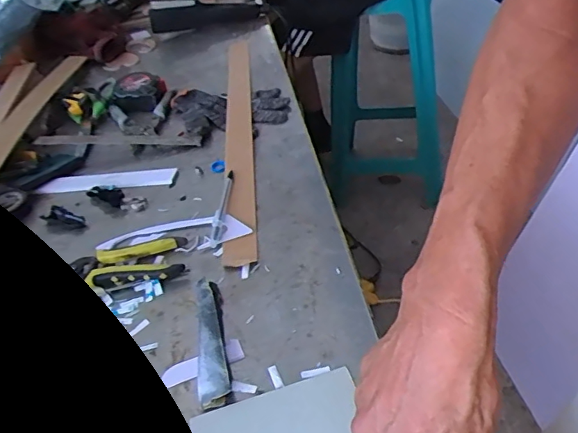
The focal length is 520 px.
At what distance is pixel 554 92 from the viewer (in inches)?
11.13

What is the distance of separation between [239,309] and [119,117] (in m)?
0.47

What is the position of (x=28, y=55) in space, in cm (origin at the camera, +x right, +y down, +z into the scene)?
(-51.8, -31.9, 103.1)

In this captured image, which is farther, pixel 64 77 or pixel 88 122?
pixel 64 77

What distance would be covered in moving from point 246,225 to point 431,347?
0.36m

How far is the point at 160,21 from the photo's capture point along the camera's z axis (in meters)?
1.13

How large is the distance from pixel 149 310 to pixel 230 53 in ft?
2.18

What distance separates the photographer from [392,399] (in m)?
0.29

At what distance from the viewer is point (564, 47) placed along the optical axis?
28.2 cm

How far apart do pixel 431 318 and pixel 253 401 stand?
214mm

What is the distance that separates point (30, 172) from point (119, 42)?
1.490 feet

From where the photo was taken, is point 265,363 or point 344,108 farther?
point 344,108

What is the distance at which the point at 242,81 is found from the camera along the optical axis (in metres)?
0.91

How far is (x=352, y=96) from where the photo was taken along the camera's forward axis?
1776 mm

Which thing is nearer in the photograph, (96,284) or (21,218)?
(96,284)

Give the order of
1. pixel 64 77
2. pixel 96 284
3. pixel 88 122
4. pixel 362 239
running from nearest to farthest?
pixel 96 284
pixel 88 122
pixel 64 77
pixel 362 239

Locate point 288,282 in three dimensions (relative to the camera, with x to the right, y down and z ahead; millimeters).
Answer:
(0, 67, 533)

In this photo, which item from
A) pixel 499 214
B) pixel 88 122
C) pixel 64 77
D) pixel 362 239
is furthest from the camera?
pixel 362 239

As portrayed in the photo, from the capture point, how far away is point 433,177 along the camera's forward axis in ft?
6.01

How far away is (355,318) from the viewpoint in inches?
19.07

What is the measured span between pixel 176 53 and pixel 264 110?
38.5 centimetres

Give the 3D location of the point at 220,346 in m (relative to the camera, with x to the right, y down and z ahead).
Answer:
(-0.061, 0.117, 0.466)

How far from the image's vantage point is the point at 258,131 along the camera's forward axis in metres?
0.78
